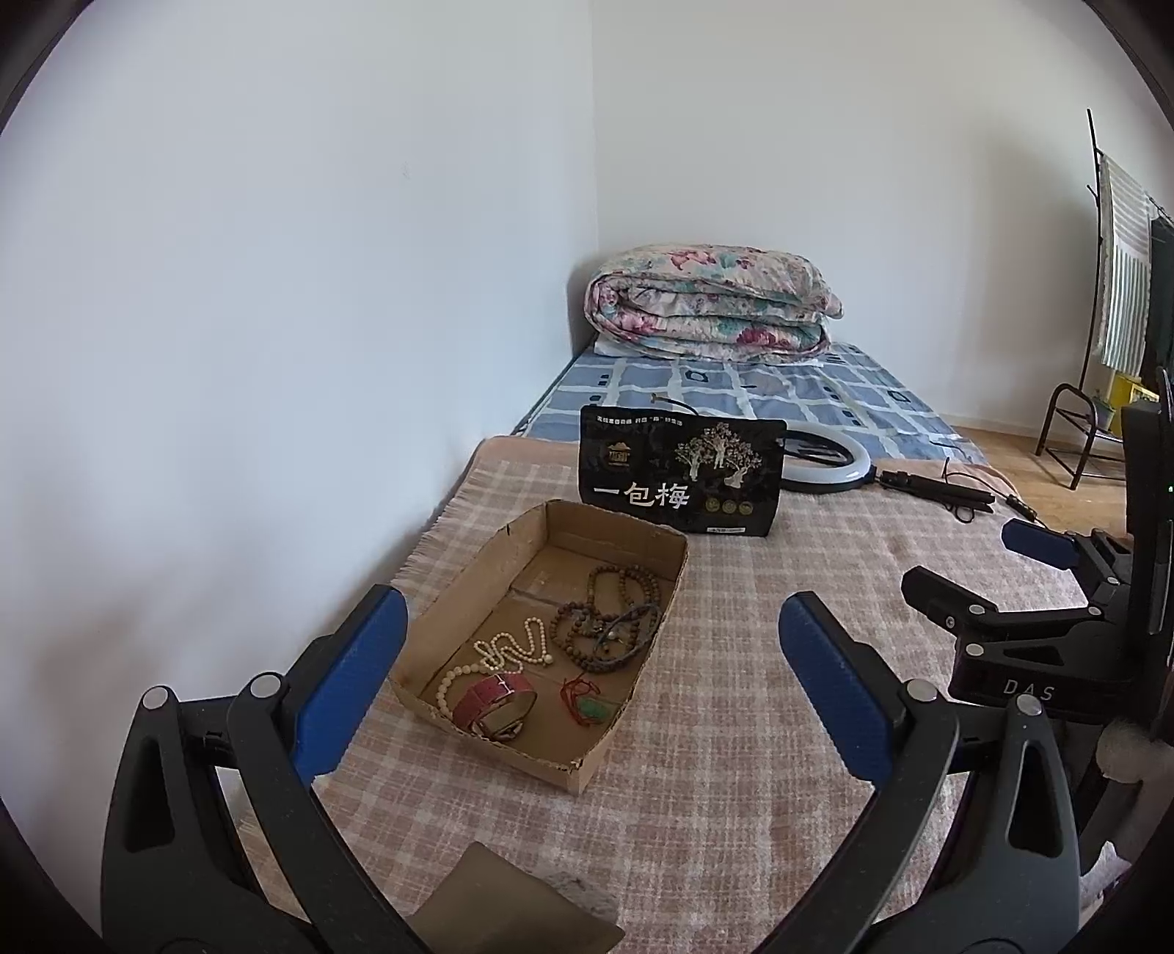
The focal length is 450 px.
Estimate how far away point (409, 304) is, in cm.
48.2
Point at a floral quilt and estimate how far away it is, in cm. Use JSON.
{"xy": [723, 303], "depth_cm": 116.8}
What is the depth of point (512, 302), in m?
0.802
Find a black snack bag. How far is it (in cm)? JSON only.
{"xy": [687, 472], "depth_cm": 50.9}
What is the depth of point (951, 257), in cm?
126.3
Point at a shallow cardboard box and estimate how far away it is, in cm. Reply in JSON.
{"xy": [536, 564], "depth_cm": 47.2}
